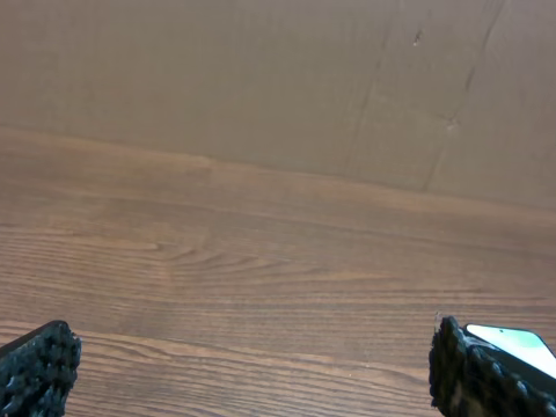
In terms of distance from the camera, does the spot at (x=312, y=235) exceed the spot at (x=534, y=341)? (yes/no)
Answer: Yes
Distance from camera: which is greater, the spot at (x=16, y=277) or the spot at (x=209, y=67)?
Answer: The spot at (x=209, y=67)
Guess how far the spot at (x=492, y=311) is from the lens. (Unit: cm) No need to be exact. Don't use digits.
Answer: Forty-one centimetres
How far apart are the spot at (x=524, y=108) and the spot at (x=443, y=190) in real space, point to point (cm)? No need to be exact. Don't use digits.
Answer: Seventeen centimetres
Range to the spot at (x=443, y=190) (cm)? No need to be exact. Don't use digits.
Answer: Sixty-seven centimetres
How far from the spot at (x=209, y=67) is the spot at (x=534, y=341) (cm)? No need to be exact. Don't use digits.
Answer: Fifty-two centimetres
